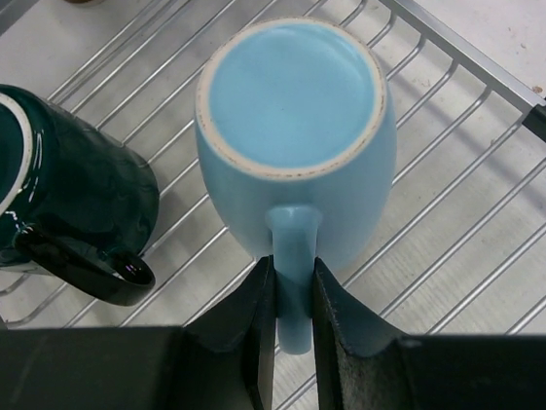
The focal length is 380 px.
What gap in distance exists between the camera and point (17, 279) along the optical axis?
0.310m

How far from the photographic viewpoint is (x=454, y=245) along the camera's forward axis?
0.229m

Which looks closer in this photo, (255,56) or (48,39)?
(255,56)

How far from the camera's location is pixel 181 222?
0.927 feet

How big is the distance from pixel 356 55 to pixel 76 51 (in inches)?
12.64

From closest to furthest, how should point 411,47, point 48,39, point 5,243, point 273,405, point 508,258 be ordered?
point 5,243 < point 508,258 < point 273,405 < point 411,47 < point 48,39

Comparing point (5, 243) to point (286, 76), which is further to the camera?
point (5, 243)

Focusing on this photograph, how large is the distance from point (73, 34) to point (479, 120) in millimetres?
348

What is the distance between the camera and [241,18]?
0.313m

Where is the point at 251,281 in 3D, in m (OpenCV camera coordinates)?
(-0.006, 0.023, 0.113)

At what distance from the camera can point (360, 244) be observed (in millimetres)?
149

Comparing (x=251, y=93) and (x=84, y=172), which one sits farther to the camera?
(x=84, y=172)

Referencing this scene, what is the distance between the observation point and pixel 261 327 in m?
0.079

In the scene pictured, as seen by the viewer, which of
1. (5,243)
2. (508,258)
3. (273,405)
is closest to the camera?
(5,243)

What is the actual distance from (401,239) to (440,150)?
0.214 feet

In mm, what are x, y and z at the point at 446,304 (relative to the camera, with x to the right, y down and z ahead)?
(106, 61, 227)

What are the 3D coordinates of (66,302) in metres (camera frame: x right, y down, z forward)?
(-0.155, 0.073, 0.293)

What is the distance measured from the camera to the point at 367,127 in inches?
4.37

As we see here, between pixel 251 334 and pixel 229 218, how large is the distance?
0.066 metres

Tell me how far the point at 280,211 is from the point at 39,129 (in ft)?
0.393

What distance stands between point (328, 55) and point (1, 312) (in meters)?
0.326

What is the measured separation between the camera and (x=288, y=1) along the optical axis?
30.5 cm

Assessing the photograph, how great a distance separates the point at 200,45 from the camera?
0.318 meters
